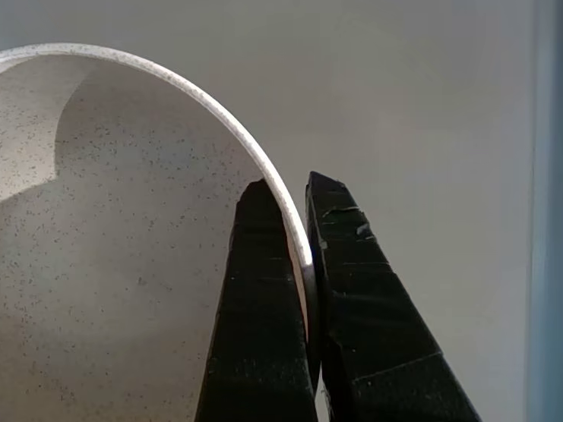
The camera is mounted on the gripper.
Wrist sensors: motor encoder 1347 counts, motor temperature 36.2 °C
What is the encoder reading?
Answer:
1347 counts
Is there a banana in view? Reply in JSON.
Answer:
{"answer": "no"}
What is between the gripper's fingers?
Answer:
The rim of the speckled bowl
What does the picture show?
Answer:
Two black gripper fingers are on either side of the rim of a pale, speckled bowl on a plain grey surface.
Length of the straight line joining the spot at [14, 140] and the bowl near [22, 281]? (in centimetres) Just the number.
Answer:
5.1
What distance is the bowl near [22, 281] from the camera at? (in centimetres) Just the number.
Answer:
17.0
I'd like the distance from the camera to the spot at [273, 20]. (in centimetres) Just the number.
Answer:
20.7
